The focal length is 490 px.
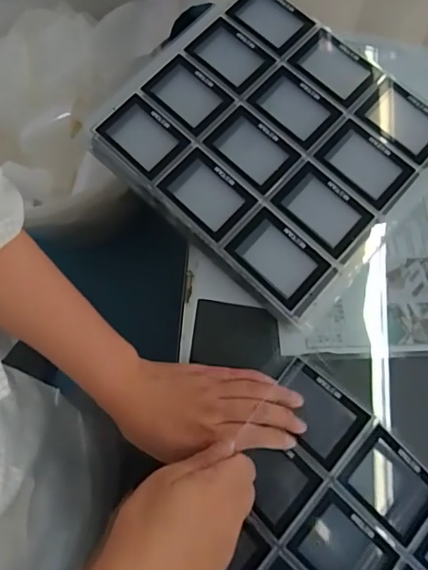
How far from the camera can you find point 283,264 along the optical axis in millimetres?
486

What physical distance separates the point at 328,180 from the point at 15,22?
2.540 feet

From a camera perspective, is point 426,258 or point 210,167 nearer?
point 210,167

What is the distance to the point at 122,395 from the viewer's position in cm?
44.2

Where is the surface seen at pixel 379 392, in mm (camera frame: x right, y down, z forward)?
(159, 95, 526)

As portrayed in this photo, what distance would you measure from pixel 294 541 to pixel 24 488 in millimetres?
229

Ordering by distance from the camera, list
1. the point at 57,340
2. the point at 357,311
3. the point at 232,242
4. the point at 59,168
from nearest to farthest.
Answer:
1. the point at 57,340
2. the point at 232,242
3. the point at 357,311
4. the point at 59,168

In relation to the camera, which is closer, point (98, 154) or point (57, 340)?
point (57, 340)

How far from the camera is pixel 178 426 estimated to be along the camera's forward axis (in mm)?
445

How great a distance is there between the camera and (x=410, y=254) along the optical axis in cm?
55.2

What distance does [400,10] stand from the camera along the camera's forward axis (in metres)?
0.537

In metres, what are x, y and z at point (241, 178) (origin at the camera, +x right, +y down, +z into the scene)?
(0.026, -0.114, 0.490)

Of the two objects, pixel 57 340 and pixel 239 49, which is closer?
pixel 57 340

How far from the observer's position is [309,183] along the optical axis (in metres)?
0.500

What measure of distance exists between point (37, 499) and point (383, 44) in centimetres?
61.6

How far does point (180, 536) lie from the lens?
360 mm

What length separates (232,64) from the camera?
1.662 feet

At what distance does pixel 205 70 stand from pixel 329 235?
0.723ft

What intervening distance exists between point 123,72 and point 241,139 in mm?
436

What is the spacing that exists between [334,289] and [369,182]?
11.5cm

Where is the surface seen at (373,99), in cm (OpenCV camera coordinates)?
(16.8, -20.2, 50.7)

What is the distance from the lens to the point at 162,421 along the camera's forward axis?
1.456ft

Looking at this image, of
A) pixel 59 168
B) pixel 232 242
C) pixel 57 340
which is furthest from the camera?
pixel 59 168
